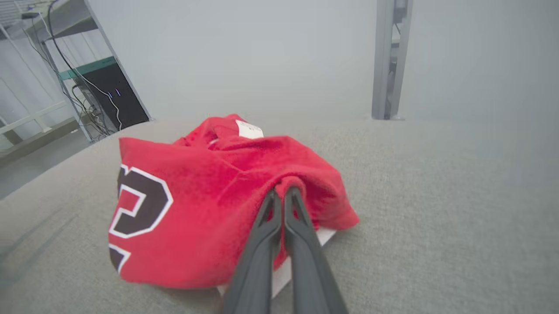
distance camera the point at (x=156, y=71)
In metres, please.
The depth is 0.842m.
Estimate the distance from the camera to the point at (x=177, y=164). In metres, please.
That's 0.151m.
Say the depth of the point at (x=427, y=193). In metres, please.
0.186m from the camera.
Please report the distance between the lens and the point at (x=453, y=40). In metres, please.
I'd say 0.443m.
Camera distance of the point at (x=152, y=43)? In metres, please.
Roughly 0.766m from the viewpoint.
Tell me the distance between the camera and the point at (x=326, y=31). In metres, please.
Somewhere near 0.528m.
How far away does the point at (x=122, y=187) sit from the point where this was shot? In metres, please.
It's about 0.146m away.
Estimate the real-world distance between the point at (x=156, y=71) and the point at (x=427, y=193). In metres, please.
The distance is about 0.990m.
